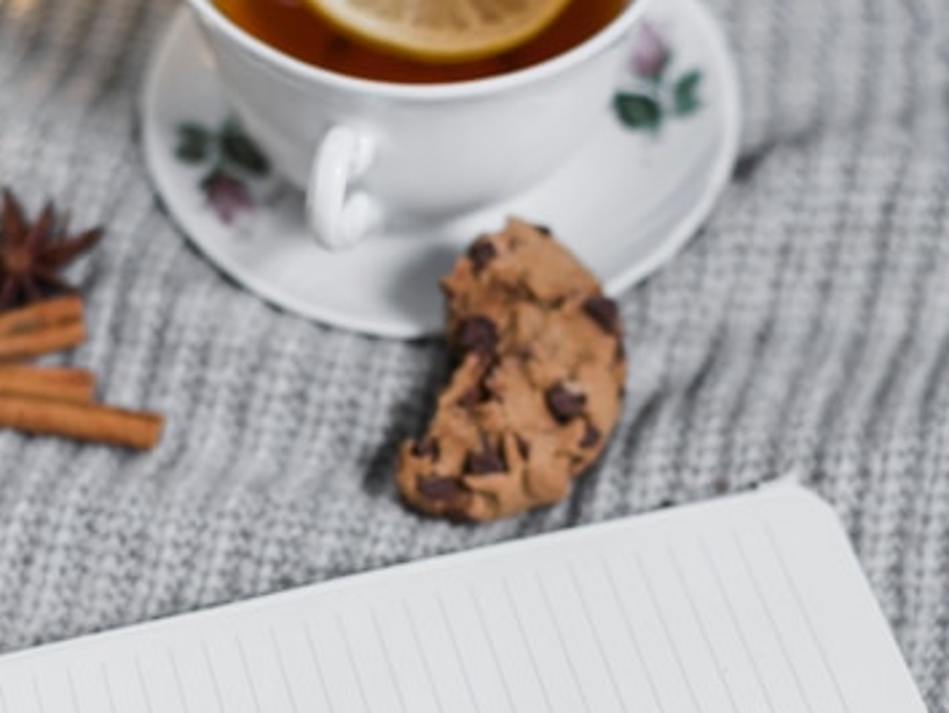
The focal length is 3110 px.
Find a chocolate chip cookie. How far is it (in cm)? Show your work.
Location: (516, 381)
Edge pixels: (475, 521), (556, 242)
Apparent size = √((556 − 475)² + (521 − 242)²) = 291 px
Real size ≈ 6.1 cm
Distance = focal length × real size ÷ apparent size = 3110 × 6.1 ÷ 291 = 65.2 cm
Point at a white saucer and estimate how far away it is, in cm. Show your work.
Location: (406, 266)
Edge pixels: (170, 213), (733, 148)
Apparent size = √((733 − 170)² + (213 − 148)²) = 567 px
Real size ≈ 12.8 cm
Distance = focal length × real size ÷ apparent size = 3110 × 12.8 ÷ 567 = 70.2 cm
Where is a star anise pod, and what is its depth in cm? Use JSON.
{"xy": [22, 255], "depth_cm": 69.3}
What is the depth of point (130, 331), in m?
0.693
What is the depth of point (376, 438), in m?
0.679
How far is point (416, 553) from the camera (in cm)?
65.9
